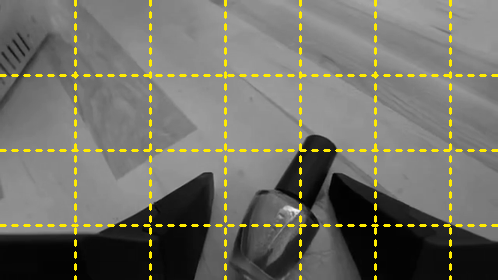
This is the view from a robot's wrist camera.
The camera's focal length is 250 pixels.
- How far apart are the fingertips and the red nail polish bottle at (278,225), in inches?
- 1.1in
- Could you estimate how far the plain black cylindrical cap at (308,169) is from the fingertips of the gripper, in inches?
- 0.7in
